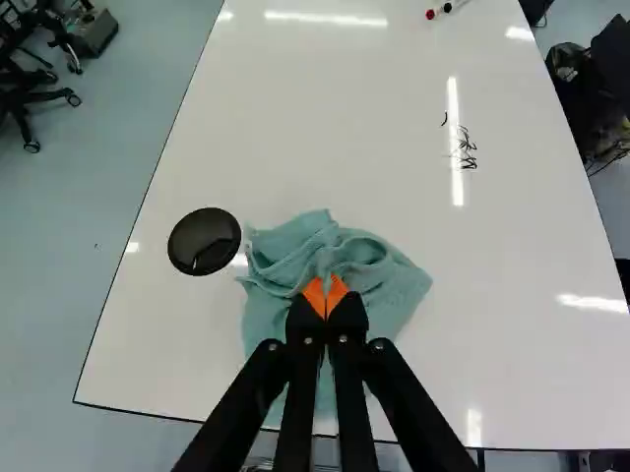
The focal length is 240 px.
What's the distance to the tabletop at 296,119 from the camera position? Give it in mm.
Depth: 351 mm.
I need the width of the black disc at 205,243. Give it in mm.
91 mm wide.
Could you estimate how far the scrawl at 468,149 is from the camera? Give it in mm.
Somewhere near 331 mm.
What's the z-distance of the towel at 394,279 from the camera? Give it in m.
It's about 0.213 m away.
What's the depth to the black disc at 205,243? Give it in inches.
The black disc at 205,243 sits about 11.3 in away.
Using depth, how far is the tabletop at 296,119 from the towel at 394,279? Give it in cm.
Looks like 28.0 cm.
